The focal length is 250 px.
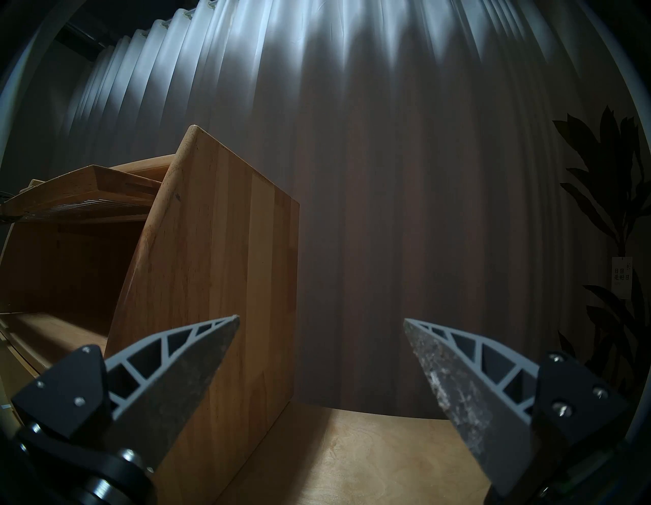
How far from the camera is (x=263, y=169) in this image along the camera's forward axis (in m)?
1.108

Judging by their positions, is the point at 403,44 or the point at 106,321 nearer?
the point at 106,321

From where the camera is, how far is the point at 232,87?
1.191 meters

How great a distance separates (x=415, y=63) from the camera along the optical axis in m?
0.994

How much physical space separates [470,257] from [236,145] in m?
1.125

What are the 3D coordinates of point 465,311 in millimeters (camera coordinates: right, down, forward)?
(520, 221, 849)

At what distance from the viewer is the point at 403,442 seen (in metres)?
0.338

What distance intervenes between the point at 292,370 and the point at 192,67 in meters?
1.672

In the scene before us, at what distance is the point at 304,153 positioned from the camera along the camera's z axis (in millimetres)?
1073

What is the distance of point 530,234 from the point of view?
0.825m

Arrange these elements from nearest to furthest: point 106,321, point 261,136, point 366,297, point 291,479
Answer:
point 291,479 → point 106,321 → point 366,297 → point 261,136

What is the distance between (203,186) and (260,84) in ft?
4.039

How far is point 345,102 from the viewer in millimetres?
1053

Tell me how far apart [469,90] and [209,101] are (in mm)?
1248

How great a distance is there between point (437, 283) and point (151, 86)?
1.939 meters

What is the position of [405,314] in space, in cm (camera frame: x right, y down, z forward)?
(30.6, 23.6, 89.2)

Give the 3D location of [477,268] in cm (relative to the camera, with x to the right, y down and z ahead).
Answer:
(56.5, 6.5, 85.3)

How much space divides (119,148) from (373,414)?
6.108 ft

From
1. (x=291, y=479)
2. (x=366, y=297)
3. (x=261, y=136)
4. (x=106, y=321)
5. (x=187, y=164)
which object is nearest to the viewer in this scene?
(x=187, y=164)

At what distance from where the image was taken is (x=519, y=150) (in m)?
0.856

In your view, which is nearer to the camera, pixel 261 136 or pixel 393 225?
pixel 393 225

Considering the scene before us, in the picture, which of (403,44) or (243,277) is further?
(403,44)

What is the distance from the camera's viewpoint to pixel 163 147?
4.022 feet
